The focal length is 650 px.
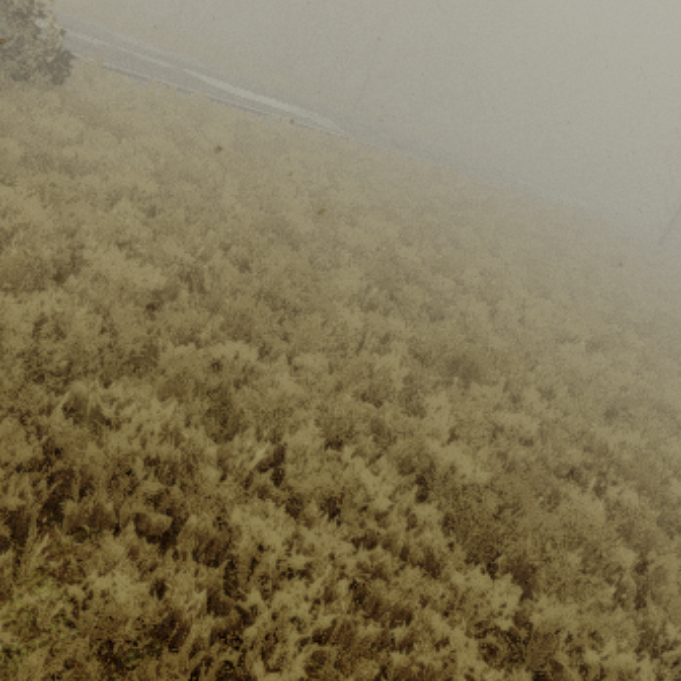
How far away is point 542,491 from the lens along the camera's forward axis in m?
7.70

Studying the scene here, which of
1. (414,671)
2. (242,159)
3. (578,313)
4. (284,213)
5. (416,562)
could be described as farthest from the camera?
(578,313)

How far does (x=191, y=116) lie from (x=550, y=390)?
10.7 metres

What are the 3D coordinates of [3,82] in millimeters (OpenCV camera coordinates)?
(-6245, -4858, 12100)

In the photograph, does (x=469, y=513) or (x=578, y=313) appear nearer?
(x=469, y=513)

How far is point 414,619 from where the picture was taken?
499 centimetres

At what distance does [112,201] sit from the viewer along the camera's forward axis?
9.82 m

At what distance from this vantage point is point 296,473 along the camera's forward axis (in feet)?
19.3

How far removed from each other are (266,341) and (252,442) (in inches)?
83.9

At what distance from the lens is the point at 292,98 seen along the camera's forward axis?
28.6 meters

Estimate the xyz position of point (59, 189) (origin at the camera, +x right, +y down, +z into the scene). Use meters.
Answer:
(-3.60, -1.99, 8.47)

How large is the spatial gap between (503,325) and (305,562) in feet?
27.7

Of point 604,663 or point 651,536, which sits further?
point 651,536

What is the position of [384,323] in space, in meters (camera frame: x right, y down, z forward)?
(0.67, -0.29, 9.50)

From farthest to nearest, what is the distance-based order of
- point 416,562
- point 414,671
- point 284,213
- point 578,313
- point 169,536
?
point 578,313 → point 284,213 → point 416,562 → point 169,536 → point 414,671

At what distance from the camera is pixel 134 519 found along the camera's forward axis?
4968 mm

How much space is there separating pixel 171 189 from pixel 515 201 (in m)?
21.1

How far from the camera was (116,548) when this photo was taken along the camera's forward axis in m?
4.33

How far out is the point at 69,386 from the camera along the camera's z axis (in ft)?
19.6

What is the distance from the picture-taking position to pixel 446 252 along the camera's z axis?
1499cm

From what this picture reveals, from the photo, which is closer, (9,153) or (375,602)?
(375,602)

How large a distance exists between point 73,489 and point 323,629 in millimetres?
1878
